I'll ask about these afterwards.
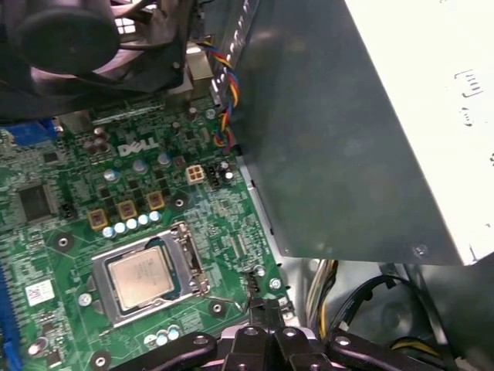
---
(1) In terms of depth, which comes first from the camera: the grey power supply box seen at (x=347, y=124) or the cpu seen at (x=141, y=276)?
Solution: the grey power supply box
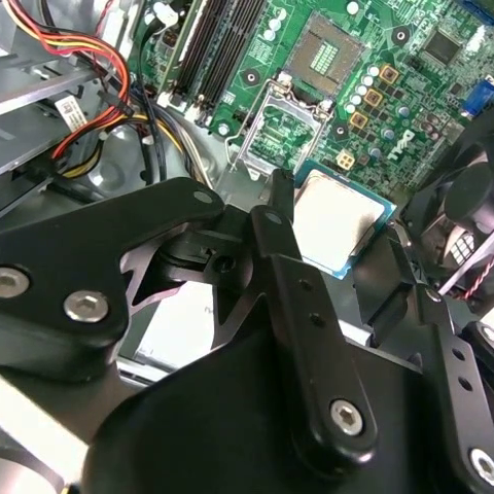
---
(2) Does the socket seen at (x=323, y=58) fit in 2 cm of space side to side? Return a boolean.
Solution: false
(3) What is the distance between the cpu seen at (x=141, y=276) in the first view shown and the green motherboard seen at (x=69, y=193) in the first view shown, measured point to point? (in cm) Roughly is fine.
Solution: 7 cm
